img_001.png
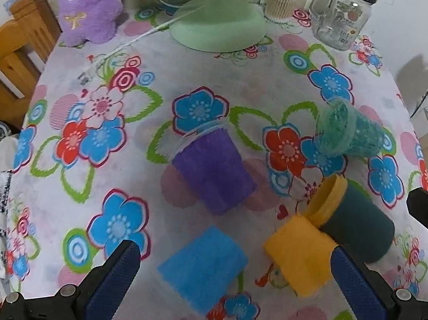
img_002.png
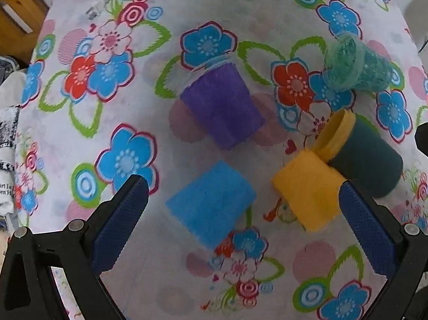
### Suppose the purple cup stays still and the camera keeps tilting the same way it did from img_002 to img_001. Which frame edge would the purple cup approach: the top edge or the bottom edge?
the bottom edge

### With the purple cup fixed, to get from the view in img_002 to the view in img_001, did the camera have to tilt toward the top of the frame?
yes

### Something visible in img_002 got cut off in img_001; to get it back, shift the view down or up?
down

